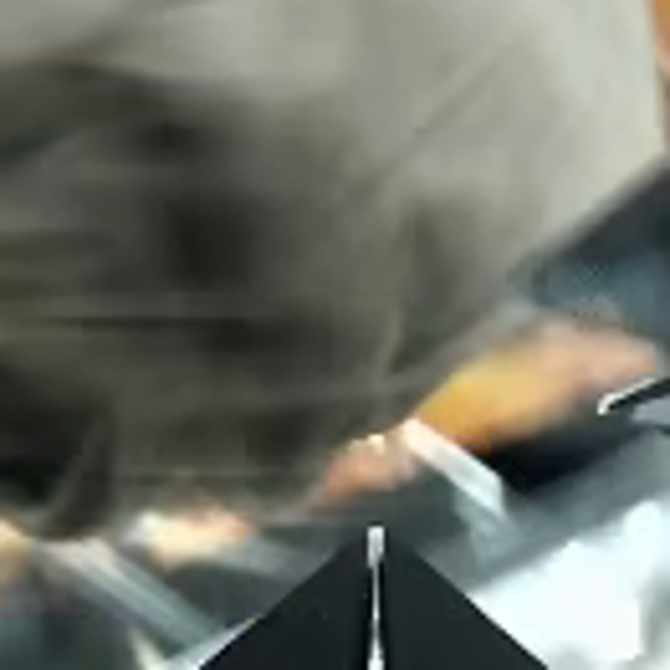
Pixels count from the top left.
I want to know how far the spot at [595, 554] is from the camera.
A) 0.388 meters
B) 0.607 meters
B
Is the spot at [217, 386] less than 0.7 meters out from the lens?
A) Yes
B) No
A
